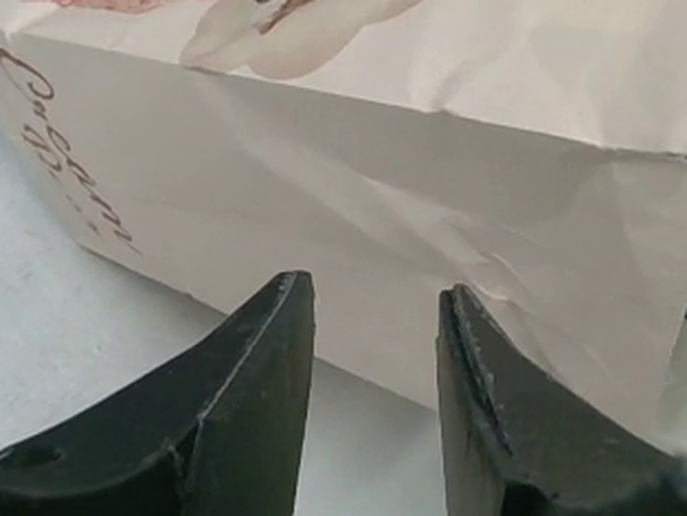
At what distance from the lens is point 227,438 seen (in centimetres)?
8.5

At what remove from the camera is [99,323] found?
361 millimetres

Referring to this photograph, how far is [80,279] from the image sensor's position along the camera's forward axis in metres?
0.36

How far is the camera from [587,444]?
3.10 inches

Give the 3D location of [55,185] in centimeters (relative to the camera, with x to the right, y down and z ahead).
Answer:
(-10.7, -2.8, 32.9)

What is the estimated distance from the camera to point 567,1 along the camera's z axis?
0.17 meters

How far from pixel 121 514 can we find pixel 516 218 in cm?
12.5

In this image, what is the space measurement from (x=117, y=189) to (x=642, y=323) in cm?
19.0

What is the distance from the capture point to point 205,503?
75 mm

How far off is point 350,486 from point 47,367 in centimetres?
13.0

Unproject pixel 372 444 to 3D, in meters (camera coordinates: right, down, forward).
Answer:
(0.013, 0.079, 0.373)

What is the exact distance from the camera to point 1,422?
0.34 metres

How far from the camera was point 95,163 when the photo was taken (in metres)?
0.29

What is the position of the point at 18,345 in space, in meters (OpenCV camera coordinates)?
(-0.127, 0.034, 0.350)

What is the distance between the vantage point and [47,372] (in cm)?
34.9

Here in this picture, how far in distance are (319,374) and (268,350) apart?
0.27m

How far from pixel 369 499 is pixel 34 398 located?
13.9 centimetres
